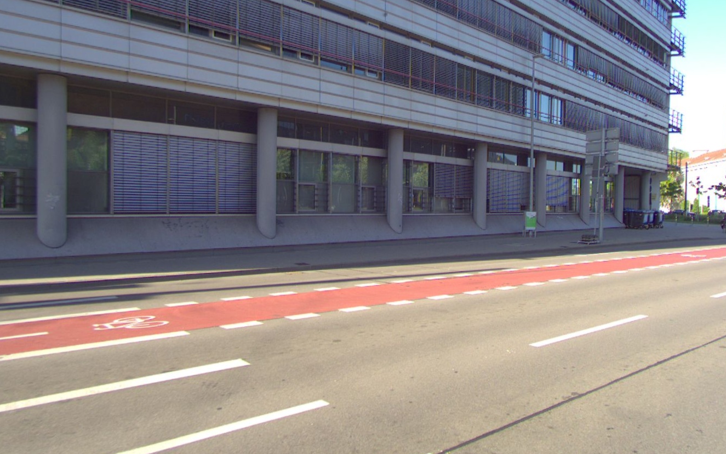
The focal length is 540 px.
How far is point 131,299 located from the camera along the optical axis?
910cm

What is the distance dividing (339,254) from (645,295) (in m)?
8.76

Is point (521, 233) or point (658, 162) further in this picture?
point (658, 162)

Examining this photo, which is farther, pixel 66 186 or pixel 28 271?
pixel 66 186

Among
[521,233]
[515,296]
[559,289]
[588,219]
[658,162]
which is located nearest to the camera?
[515,296]

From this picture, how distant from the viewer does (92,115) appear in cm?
1384

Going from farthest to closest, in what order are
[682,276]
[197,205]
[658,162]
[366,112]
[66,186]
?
1. [658,162]
2. [366,112]
3. [197,205]
4. [66,186]
5. [682,276]

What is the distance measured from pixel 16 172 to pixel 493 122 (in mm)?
18565

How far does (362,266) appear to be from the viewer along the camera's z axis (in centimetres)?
1470

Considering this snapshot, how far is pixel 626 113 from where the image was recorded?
36203 millimetres

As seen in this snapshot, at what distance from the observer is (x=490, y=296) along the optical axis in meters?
9.60

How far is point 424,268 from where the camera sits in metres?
14.2

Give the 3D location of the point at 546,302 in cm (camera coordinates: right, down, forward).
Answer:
(300, 120, 891)

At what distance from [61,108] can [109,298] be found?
19.6ft

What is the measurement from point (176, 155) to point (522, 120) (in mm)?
17406

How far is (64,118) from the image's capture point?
12953 millimetres

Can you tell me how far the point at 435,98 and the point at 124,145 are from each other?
1198 centimetres

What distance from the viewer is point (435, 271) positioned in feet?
44.5

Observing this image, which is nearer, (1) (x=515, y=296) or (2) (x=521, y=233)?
(1) (x=515, y=296)

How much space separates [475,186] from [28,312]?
20554 millimetres

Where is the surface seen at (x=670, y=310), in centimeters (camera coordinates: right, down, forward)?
(471, 123, 833)

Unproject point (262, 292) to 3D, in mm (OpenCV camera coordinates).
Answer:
(-1853, 1156, 10074)

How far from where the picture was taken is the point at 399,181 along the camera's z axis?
21.0m
